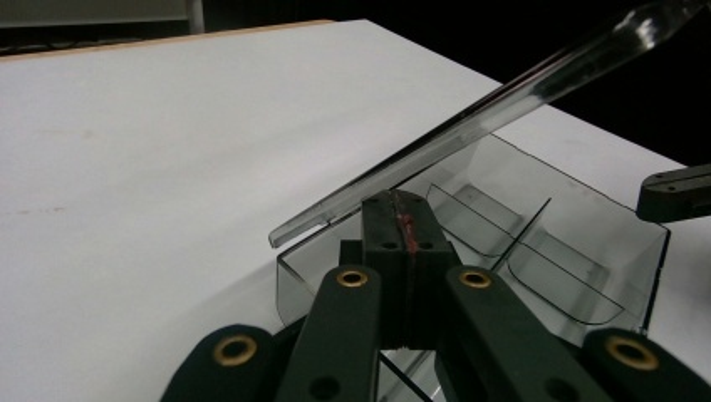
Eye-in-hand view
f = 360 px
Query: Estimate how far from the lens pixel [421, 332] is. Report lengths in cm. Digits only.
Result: 8.2
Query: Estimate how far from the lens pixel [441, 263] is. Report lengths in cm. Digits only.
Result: 8.0
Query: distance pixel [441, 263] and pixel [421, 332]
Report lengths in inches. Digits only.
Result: 0.6
